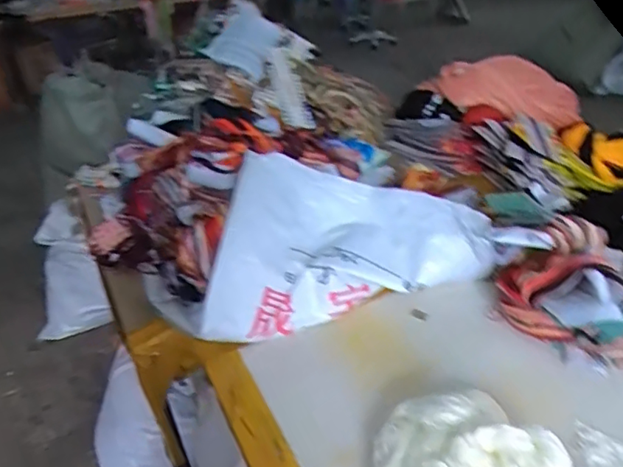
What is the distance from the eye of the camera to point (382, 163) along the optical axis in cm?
141.5

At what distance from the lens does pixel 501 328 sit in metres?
0.930

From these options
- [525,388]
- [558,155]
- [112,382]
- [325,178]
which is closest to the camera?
[525,388]

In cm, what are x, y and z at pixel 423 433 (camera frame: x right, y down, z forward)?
(13.4, 23.9, 67.1)

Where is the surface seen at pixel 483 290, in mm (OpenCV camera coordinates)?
(296, 99, 969)

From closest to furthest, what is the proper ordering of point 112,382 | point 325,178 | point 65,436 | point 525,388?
point 525,388 < point 325,178 < point 112,382 < point 65,436

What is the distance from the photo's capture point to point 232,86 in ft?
4.878

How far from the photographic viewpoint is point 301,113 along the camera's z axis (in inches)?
57.90

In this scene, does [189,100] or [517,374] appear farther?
[189,100]

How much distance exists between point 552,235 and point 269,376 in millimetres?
530

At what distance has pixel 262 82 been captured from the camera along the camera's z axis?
4.620 ft

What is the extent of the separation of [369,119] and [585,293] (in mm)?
777

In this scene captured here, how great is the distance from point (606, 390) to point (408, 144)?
935mm

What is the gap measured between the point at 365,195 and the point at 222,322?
14.51 inches

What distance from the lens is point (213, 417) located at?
1.085 meters

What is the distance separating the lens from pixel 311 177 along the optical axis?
104.1cm

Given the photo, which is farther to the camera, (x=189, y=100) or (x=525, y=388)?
(x=189, y=100)

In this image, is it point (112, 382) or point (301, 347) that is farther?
point (112, 382)

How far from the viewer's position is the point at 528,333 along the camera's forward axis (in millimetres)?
902

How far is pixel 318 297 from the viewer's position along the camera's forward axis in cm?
94.7

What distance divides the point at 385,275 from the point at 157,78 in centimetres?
120.0

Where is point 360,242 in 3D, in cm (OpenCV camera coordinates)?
(8.8, 1.6, 99.5)

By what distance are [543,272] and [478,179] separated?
50.6 cm
